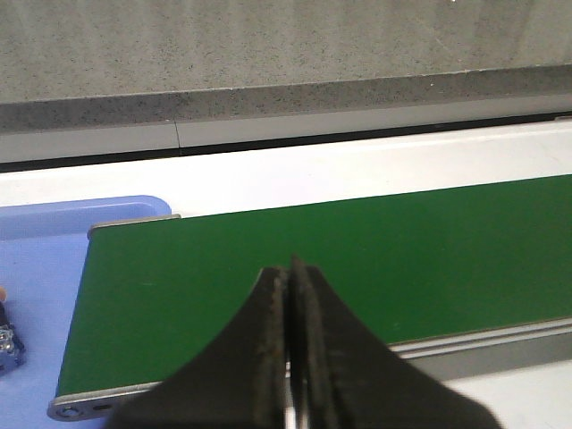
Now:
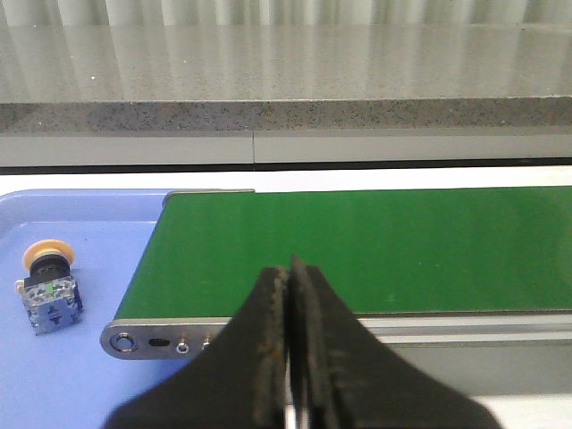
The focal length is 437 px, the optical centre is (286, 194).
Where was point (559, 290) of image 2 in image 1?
[442, 316]
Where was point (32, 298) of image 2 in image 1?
out of view
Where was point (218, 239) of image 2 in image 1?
[148, 285]
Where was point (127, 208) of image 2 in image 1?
[52, 224]
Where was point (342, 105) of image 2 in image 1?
[263, 91]
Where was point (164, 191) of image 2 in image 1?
[89, 204]
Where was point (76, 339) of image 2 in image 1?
[25, 381]
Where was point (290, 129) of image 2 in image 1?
[213, 116]
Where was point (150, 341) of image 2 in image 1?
[94, 408]
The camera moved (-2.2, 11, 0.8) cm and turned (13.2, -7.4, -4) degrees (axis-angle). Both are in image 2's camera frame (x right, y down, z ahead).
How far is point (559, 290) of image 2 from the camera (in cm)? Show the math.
In image 1: (442, 316)
Lens distortion: small
Without the rotation = (442, 316) rotated by (-13.2, 7.4, 4) degrees = (516, 461)
Disparity in y = 461 - 290 = 171 px
Pixels from centre = 461 - 194 = 267 px
Depth = (focal length * move down - pixels from centre * move ahead) / disparity = (437 * 11 - 267 * 0.8) / 171 = (4807 - 213.6) / 171 = 4593.4 / 171 = 26.9 cm
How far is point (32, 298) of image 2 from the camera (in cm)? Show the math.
In image 1: out of view, so can't triangulate
Estimated depth ~ 32.6 cm
